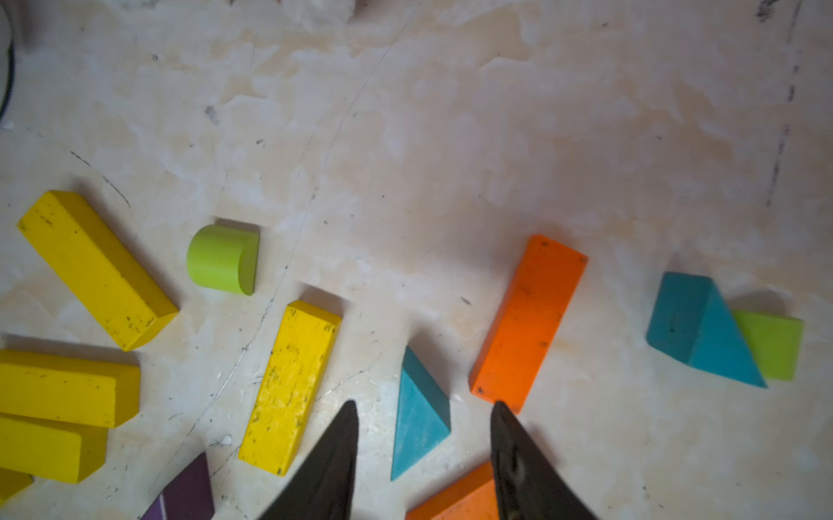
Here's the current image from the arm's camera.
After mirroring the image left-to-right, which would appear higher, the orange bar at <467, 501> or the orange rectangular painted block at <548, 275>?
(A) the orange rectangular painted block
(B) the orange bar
A
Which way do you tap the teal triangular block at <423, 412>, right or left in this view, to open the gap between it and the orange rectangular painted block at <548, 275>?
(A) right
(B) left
B
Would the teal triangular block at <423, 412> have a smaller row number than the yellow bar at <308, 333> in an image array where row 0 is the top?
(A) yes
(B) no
B
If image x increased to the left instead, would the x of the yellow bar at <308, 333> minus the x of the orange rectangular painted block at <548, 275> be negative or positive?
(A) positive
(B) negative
A
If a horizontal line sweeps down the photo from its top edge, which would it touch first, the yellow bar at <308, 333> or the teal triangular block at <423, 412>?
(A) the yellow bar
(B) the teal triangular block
A
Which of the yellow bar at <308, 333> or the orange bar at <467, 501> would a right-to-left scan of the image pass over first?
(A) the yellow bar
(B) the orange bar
B
